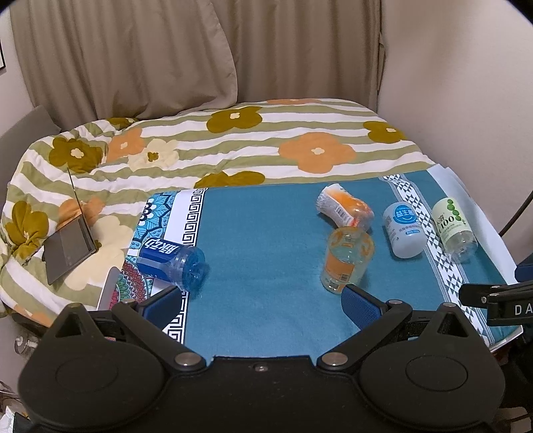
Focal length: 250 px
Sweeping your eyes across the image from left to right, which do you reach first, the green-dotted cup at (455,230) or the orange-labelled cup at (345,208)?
the orange-labelled cup

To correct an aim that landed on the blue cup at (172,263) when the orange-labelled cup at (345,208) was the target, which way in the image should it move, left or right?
right

